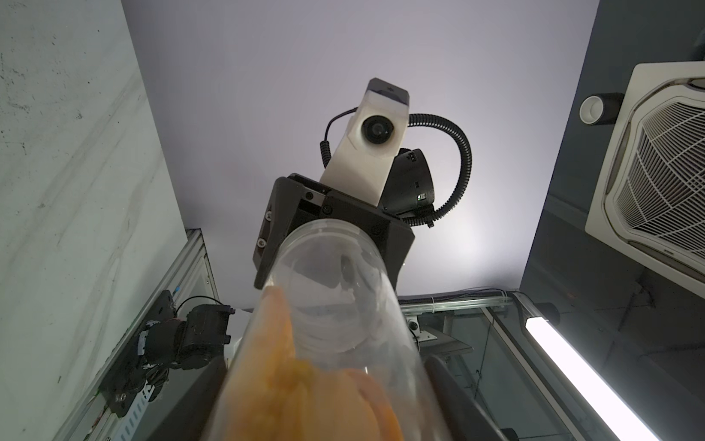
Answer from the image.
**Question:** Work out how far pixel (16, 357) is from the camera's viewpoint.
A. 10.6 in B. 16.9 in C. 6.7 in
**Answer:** A

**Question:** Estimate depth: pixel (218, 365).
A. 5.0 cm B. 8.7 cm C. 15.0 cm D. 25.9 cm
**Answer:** B

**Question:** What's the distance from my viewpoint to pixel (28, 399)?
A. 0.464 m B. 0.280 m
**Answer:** B

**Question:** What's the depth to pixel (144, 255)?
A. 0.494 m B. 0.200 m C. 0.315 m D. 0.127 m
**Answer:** A

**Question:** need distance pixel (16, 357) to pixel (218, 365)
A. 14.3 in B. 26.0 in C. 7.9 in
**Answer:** A

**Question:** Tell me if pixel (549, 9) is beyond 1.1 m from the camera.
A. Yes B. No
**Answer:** B

